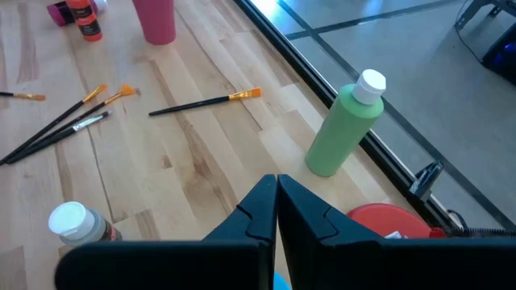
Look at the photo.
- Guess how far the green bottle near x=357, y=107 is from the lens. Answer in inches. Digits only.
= 10.6
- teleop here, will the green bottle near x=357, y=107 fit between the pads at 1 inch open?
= No
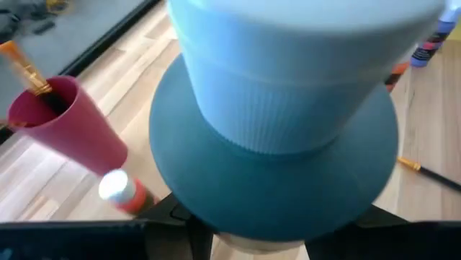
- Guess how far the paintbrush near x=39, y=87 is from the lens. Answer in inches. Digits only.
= 10.6
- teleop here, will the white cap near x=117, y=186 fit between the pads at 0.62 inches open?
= No
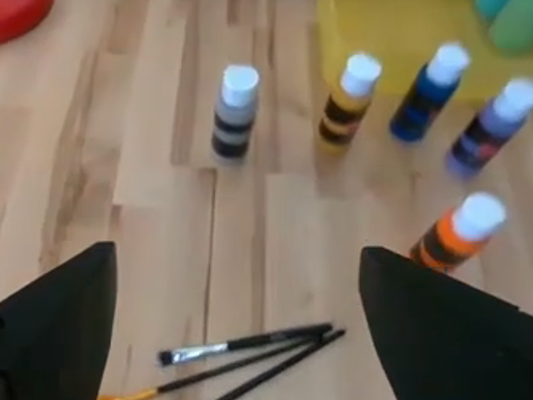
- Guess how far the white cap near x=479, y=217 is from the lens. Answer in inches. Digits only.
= 13.4
